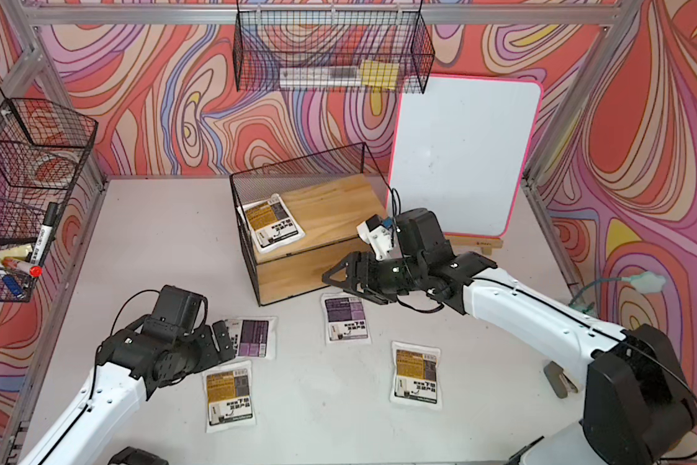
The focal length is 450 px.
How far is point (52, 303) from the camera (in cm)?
104.0
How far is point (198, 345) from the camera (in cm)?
72.9
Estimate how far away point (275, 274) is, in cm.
101.1
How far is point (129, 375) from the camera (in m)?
0.531
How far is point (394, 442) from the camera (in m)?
0.820
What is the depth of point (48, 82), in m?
1.013
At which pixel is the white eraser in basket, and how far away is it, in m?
(333, 75), 0.841 m
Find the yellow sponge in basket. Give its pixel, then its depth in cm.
(389, 73), 92.6 cm
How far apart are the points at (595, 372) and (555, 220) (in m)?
0.849
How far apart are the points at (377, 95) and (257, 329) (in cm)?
61.3
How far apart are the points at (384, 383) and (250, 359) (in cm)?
26.4
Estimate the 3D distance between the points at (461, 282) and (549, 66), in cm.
69.8
